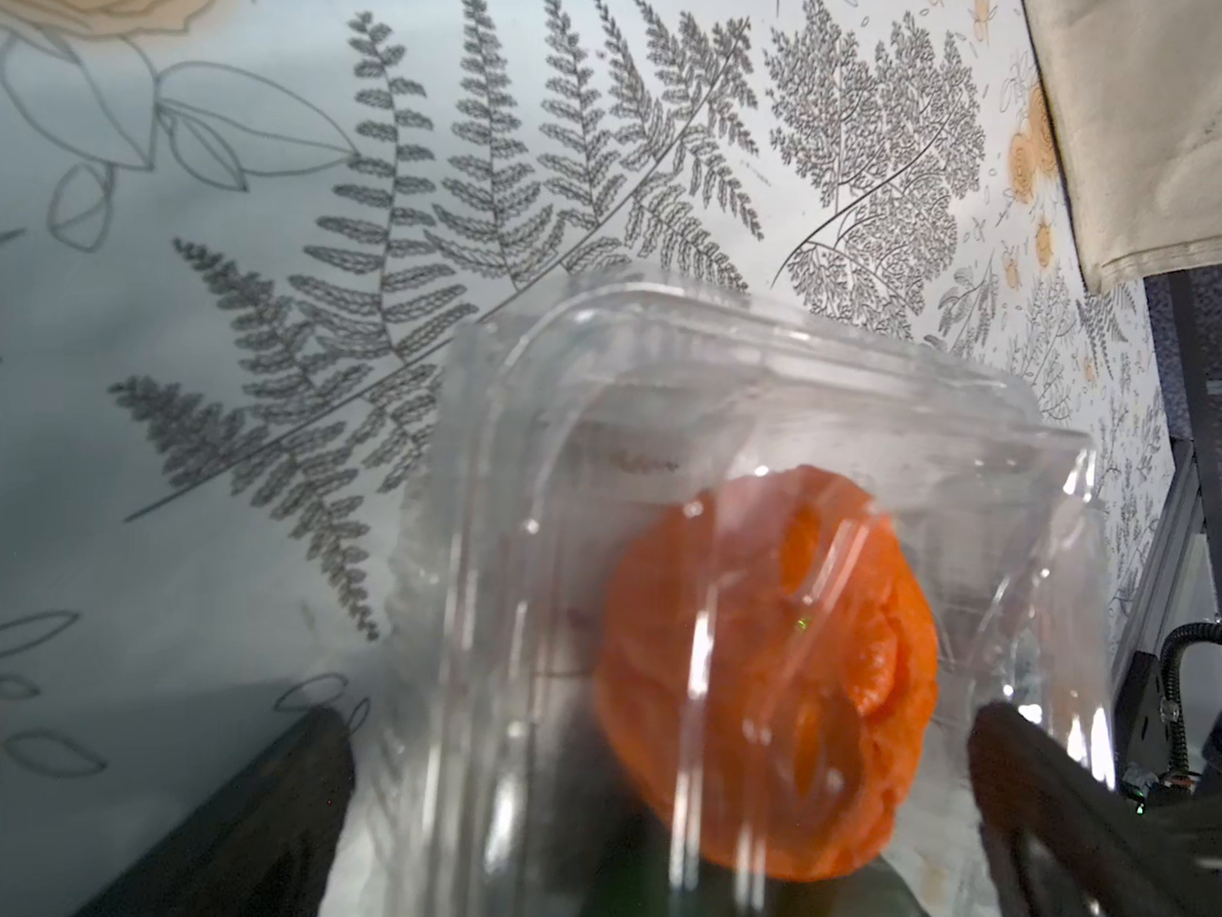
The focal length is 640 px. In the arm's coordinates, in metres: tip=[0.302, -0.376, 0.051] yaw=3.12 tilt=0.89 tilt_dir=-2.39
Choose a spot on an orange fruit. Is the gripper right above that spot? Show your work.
Orange fruit: at (731, 652)
Spot straight below the gripper: (534, 674)
Error right in the image ≈ 0.010 m
Error up in the image ≈ 0.011 m
Image right, in the arm's axes = (cos(yaw), sin(yaw)) = (cos(3.12), sin(3.12)) = (-1.000, 0.022)
Image up, in the arm's axes = (-sin(yaw), cos(yaw)) = (-0.022, -1.000)
Move = error right * image right + error up * image up = 0.010 * (-1.000, 0.022) + 0.011 * (-0.022, -1.000) = (-0.010, -0.011) m
Target = tip + move = (0.302, -0.376) + (-0.010, -0.011) = (0.292, -0.387) m
Distance to move = sqrt((-0.010)^2 + (-0.011)^2) = 0.015 m
Lined up (within 0.02 m)? 0.015 < 0.02, so yes
